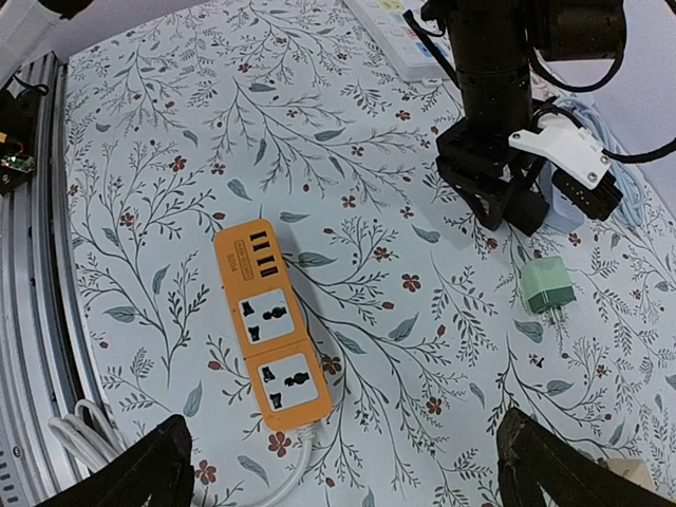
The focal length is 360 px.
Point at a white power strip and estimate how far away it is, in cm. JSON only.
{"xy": [381, 16], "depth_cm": 42.8}
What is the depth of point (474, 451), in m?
0.245
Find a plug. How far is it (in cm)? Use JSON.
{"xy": [547, 290], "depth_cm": 27.7}
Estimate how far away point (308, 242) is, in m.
0.311
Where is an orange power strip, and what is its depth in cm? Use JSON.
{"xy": [285, 372], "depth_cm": 23.5}
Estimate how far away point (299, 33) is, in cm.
44.4
